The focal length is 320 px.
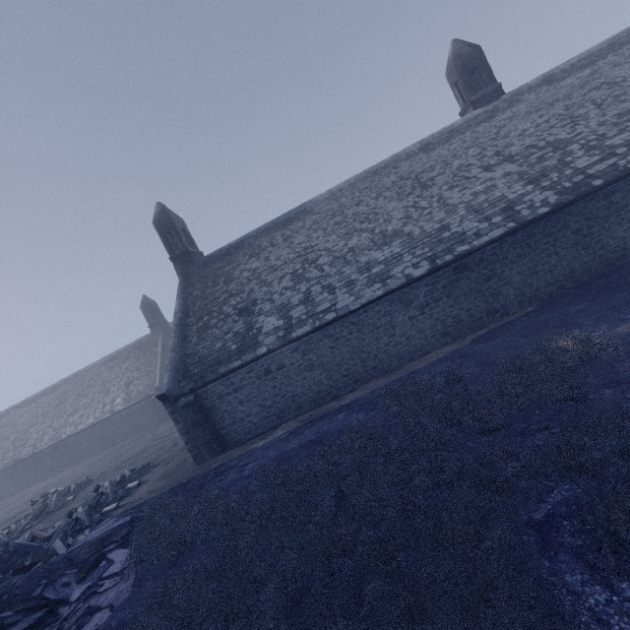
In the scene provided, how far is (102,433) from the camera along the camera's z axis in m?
30.8

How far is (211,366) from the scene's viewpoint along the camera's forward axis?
42.7 ft

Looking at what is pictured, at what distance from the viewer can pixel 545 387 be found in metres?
6.16

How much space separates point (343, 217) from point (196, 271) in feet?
29.0

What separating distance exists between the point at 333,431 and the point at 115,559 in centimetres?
655

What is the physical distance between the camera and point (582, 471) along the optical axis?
4.23m

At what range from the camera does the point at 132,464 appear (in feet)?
62.2

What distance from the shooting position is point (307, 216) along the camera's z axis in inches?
684

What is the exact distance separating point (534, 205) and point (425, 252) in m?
4.14

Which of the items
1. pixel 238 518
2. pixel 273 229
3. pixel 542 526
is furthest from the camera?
pixel 273 229

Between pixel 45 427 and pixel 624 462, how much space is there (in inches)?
1757

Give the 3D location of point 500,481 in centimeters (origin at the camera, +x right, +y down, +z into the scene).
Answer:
(266, 239, 452)

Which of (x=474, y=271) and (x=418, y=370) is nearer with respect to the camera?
(x=418, y=370)

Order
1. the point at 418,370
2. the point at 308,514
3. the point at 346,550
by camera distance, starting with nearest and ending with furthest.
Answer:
the point at 346,550
the point at 308,514
the point at 418,370

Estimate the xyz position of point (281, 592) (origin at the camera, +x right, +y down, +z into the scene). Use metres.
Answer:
(-0.51, 4.12, 4.69)

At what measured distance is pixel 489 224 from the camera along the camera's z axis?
38.9 ft

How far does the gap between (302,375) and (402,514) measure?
7803mm

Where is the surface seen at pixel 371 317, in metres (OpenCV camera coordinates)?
(2.17, 0.09, 12.09)

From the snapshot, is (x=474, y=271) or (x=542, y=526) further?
(x=474, y=271)

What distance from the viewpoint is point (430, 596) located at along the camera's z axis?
349cm

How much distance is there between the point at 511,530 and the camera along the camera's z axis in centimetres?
373

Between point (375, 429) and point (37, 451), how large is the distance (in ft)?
127
